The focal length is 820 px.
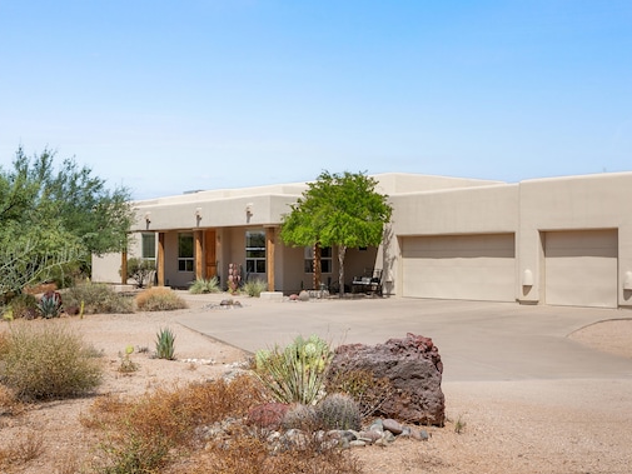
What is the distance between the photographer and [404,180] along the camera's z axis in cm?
3345

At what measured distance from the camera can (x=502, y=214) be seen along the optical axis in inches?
1052

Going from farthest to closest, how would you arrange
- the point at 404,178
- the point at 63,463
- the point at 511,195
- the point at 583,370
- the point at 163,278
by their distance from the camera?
1. the point at 163,278
2. the point at 404,178
3. the point at 511,195
4. the point at 583,370
5. the point at 63,463

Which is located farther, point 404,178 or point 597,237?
point 404,178

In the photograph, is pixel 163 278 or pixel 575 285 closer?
pixel 575 285

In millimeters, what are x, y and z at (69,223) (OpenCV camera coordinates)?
(-8910, -497, 29580)

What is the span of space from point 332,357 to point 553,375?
5733 mm

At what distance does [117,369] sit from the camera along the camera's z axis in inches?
527

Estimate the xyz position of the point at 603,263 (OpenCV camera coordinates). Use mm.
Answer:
(8492, 776, 24033)

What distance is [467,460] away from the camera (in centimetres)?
732

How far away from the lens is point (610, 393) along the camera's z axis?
11574 millimetres

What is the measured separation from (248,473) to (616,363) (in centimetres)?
1056

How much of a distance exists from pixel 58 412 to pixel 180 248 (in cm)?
3064

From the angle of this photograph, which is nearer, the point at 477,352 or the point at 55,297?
the point at 477,352

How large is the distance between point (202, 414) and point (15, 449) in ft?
5.88

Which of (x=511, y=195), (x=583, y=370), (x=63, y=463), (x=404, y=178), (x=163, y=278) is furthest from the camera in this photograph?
(x=163, y=278)

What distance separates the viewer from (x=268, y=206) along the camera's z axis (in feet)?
105

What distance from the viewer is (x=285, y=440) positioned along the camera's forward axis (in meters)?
7.35

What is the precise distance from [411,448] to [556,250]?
18835mm

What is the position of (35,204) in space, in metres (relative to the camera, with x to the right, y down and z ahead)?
(-7.98, -0.93, 23.29)

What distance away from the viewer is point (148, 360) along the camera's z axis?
14.7 metres

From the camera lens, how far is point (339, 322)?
850 inches

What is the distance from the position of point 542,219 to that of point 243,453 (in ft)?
65.7
